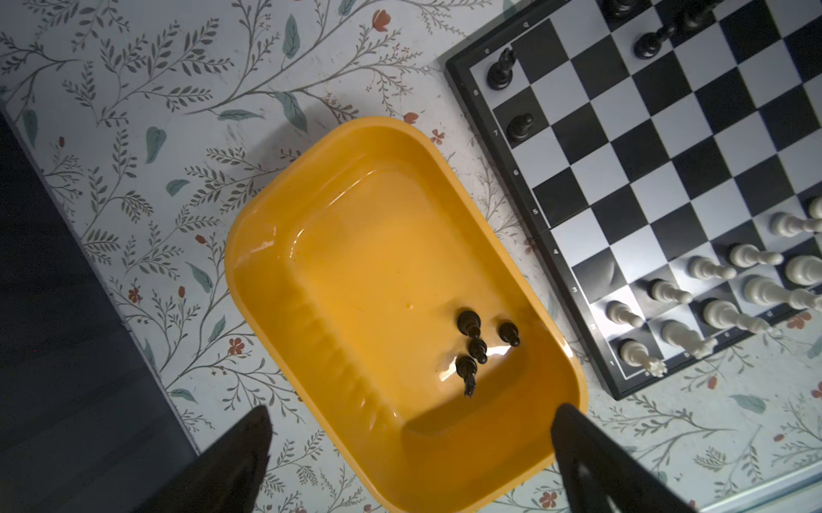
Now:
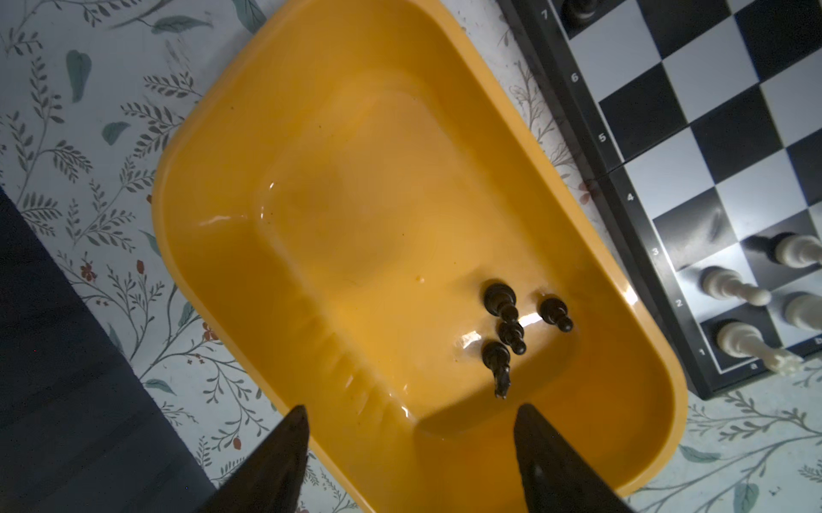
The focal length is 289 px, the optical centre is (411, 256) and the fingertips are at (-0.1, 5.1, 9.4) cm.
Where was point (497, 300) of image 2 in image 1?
[466, 322]
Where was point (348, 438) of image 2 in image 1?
[352, 429]
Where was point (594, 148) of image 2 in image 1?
[530, 218]
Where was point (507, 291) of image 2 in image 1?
[474, 316]
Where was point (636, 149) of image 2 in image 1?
[557, 220]
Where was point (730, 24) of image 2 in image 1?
[609, 147]
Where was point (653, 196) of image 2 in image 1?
[570, 251]
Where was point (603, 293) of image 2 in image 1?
[537, 319]
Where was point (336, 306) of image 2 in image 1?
[343, 326]
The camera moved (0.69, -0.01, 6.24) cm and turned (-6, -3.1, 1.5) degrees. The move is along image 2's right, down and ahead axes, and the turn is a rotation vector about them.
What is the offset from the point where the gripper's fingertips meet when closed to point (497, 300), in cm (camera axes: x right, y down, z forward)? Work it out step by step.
In image 1: (466, 322)
Lens distortion: small
Without the rotation = (466, 322) rotated by (6, 3.1, -1.5) degrees = (483, 290)
Disparity in x = 483 - 497 = -14 px
Pixels from centre = 483 - 411 = 72 px
Depth = (focal length × move right - pixels from centre × move ahead) / disparity = (289 × 0.69 - 72 × 6.24) / (-14) = (199.41 - 449.28) / (-14) = -249.87 / (-14) = 17.8 cm
Right of the camera ≈ 5.4 cm
Down from the camera ≈ 2.5 cm
Offset = (right, down, depth) - fingertips = (5.4, 2.5, 17.8) - (-0.1, 5.1, 9.4) = (5.5, -2.6, 8.4) cm
Would the fingertips close on that exact spot? no
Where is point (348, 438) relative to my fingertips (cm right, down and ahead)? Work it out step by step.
In image 1: (352, 429)
Lens distortion: small
Without the rotation = (352, 429) rotated by (6, 3.1, -1.5) degrees = (375, 390)
Disparity in y = 390 - 438 = -48 px
Pixels from centre = 390 - 256 = 134 px
Depth = (focal length × move down - pixels from centre × move ahead) / disparity = (289 × (-0.01) - 134 × 6.24) / (-48) = (-2.89 - 836.16) / (-48) = -839.05 / (-48) = 17.5 cm
Right of the camera ≈ -3.8 cm
Down from the camera ≈ 10.3 cm
Offset = (right, down, depth) - fingertips = (-3.8, 10.3, 17.5) - (-0.1, 5.1, 9.4) = (-3.7, 5.2, 8.1) cm
Would the fingertips close on that exact spot? no
